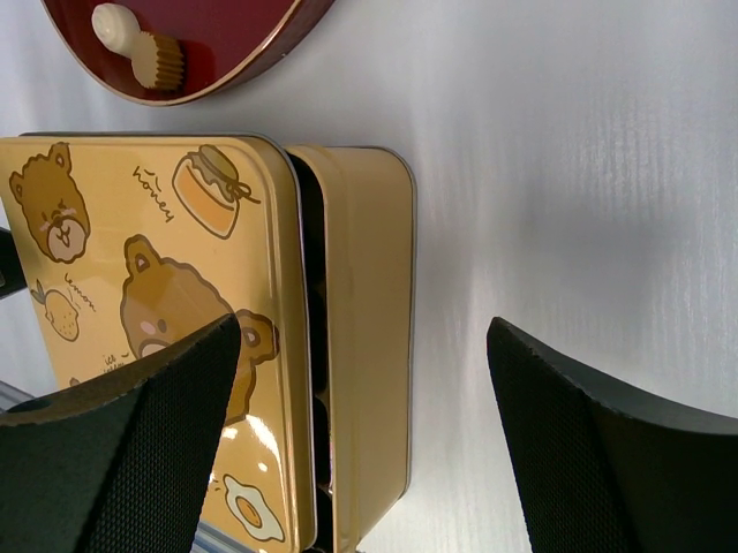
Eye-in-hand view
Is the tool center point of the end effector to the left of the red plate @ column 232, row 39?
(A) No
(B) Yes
(A)
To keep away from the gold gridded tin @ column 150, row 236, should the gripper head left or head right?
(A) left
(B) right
(B)
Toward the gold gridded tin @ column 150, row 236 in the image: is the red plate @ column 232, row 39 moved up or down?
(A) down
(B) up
(A)
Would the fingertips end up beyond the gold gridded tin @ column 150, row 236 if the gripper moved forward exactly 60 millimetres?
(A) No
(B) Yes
(B)
